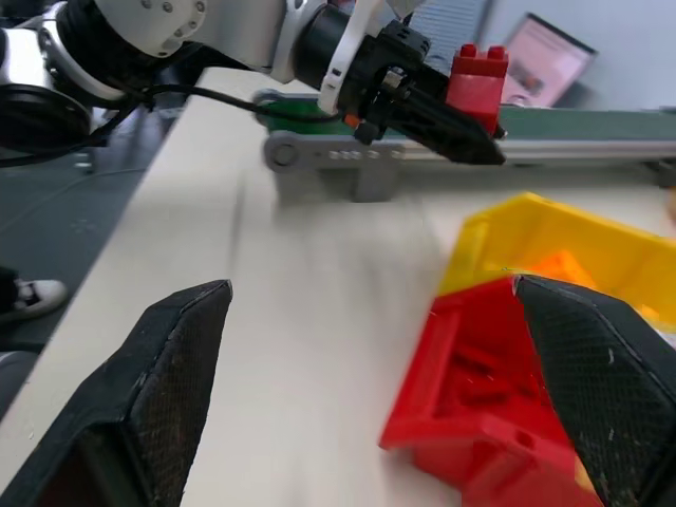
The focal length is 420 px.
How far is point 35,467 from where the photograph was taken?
52 millimetres

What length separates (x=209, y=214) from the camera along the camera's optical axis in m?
0.397

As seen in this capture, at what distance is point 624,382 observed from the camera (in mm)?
65

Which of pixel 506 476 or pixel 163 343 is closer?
pixel 163 343

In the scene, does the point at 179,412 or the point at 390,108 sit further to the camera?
the point at 390,108

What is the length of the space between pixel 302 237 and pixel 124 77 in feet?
0.623

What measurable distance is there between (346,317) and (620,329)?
25.6 centimetres

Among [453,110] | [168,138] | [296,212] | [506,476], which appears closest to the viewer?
[506,476]

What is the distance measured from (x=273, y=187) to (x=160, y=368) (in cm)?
39.1

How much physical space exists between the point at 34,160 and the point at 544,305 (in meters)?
0.335

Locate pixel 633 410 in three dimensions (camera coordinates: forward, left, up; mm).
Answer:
(63, -46, -24)

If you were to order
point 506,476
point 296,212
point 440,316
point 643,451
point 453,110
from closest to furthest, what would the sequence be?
point 643,451
point 506,476
point 453,110
point 440,316
point 296,212

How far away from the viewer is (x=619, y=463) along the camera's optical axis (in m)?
0.066

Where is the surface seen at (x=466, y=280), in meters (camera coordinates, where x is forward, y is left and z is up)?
(0.293, -0.094, -0.019)

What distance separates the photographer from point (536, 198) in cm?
33.8

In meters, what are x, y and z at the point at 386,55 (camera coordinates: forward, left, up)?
(0.235, -0.031, 0.113)

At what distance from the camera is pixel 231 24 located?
23.7cm

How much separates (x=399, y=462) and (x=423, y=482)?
1.6cm

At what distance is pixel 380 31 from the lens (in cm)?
23.7

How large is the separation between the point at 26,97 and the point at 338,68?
200mm

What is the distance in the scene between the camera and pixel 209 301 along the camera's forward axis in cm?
8.7

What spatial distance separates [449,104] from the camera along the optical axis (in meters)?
0.255

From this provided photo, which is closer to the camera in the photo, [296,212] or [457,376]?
[457,376]
